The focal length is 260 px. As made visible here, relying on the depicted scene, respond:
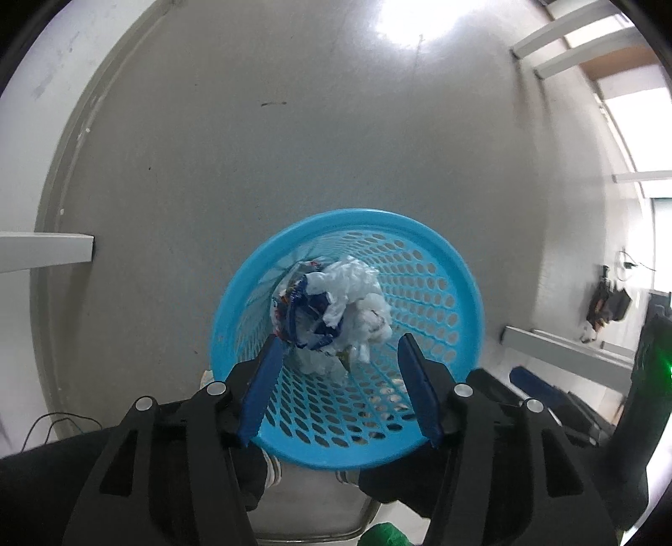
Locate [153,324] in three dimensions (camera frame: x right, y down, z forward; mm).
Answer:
(-337, 82, 372)

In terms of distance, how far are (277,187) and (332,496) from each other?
0.731 metres

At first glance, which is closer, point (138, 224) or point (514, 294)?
point (138, 224)

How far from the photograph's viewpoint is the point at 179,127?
1.138 feet

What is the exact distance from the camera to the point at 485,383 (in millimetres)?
130

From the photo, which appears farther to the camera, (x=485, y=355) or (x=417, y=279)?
(x=485, y=355)

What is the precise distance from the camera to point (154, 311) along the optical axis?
37.2 centimetres

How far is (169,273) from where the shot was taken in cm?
37.5

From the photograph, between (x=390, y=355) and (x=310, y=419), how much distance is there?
15.6 centimetres

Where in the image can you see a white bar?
[45,248]

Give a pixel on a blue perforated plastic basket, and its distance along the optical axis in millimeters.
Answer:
(437, 261), 232 millimeters

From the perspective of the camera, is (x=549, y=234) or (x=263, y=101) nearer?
(x=263, y=101)

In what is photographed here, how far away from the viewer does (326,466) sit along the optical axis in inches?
8.16

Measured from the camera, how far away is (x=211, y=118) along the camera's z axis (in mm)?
360

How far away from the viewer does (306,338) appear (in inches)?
13.64

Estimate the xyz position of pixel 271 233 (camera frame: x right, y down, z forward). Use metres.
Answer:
(-0.113, -0.075, 0.412)

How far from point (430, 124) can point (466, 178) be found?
0.463ft

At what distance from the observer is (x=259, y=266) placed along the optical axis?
19.4cm

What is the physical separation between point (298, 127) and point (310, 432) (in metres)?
0.469
